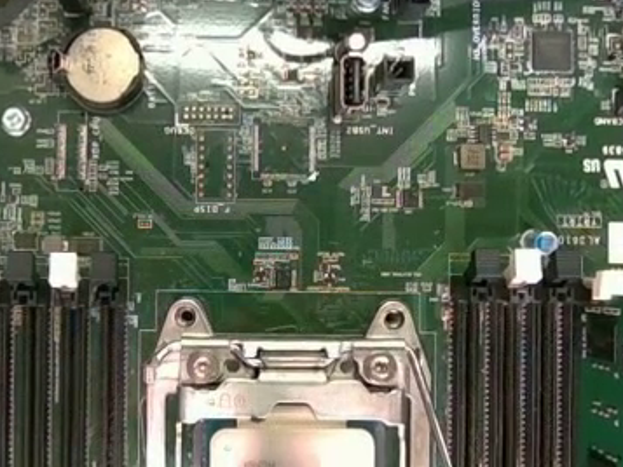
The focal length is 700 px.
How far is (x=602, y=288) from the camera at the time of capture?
17.7 cm

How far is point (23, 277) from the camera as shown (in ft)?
0.529

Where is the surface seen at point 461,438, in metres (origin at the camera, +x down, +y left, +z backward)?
(0.055, -0.040, -0.188)

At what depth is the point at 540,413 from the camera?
190mm

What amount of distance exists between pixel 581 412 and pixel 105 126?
0.481 feet

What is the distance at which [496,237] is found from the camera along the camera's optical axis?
0.641ft

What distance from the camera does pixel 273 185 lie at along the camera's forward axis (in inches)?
7.39

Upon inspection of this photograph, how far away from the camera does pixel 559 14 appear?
201 mm

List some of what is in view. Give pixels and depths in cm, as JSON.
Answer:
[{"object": "cpu", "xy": [290, 464], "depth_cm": 17.6}]

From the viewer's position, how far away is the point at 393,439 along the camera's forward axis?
18.4 cm

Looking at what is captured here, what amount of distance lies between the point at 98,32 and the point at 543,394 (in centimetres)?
15.2

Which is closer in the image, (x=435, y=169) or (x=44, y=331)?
(x=44, y=331)

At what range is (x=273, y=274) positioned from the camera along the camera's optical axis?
0.186 meters

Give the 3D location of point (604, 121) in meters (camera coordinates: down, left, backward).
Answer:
(-0.031, -0.080, -0.201)

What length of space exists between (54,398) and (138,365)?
0.077 feet

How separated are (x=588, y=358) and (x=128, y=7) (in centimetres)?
15.2

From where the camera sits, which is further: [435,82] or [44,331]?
[435,82]
